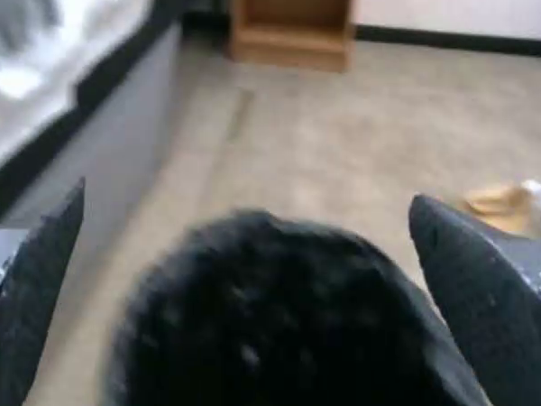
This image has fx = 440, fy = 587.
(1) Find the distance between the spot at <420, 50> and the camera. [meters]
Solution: Looks like 1.752 meters.
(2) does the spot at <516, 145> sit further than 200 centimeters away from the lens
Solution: no
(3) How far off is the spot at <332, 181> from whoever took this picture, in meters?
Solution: That's 1.051 meters.
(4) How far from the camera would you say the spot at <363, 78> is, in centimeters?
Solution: Estimated at 153.1 centimeters.
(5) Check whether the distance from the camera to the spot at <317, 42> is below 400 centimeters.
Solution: yes
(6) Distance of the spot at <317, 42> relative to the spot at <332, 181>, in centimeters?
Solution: They're about 62.9 centimeters apart.
